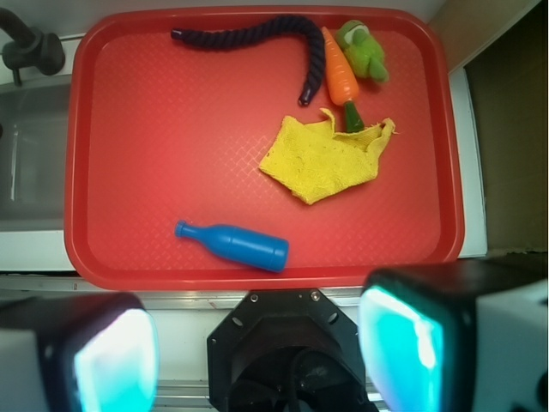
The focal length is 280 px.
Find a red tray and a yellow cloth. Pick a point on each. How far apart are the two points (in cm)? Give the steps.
Red tray: pixel (172, 155), depth ≈ 29.3 cm
Yellow cloth: pixel (327, 159), depth ≈ 26.7 cm
Offset across the image ≈ 15.5 cm
Depth offset = 29.3 − 26.7 = 2.6 cm
Total distance = √(offset across the image² + depth offset²) = √(15.5² + 2.6²) = 15.7 cm
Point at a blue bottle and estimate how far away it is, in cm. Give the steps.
Location: (234, 245)
Opposite edges: (176, 228), (288, 258)
Size in the image = √((288 − 176)² + (258 − 228)²) = 116 px
Real size ≈ 11.4 cm
Distance = focal length × real size / size in the image = 280 × 11.4 / 116 = 27.5 cm
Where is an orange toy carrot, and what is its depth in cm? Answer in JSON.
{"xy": [339, 75], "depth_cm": 28.2}
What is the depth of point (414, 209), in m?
0.294
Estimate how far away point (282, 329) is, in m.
0.237
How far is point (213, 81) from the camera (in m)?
0.300
